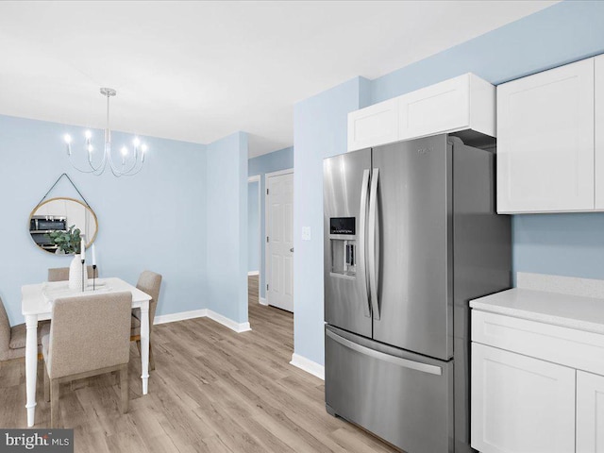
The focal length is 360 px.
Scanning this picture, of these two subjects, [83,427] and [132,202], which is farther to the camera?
[132,202]

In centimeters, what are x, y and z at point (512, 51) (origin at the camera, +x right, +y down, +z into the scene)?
(128, -106, 216)

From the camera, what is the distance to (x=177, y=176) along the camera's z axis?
5031 mm

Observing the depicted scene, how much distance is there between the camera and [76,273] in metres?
3.10

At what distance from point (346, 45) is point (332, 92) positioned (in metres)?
0.68

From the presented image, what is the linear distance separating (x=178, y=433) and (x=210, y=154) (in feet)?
12.5

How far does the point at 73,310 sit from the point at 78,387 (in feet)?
3.61

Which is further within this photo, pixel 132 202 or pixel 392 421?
pixel 132 202

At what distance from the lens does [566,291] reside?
2.01m

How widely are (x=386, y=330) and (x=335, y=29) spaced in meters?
1.87

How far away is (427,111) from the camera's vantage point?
2.14m

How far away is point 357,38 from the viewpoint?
232 centimetres

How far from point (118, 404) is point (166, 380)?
46cm

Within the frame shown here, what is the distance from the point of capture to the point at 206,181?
5.30 metres

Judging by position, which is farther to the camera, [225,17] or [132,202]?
[132,202]

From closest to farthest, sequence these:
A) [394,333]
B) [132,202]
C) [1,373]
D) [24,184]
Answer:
[394,333]
[1,373]
[24,184]
[132,202]

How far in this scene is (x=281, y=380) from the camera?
3.07 metres

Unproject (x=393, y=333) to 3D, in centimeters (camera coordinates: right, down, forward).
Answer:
(52, 62, 204)

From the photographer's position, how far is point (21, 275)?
3.91 metres

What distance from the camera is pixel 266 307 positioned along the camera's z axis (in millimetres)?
5922

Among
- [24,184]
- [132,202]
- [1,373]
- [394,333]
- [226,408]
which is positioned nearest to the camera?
[394,333]

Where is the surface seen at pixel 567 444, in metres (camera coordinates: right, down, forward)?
(1.19, 0.98, 1.60)

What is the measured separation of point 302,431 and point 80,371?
1520 millimetres
